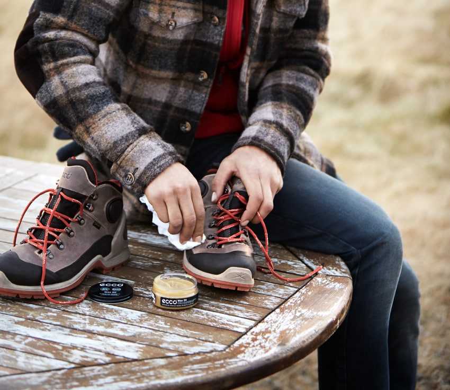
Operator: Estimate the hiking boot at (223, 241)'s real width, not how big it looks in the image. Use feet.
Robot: Around 0.4 feet across.
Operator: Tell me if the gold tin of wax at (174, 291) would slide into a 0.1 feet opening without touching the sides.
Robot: Nope.
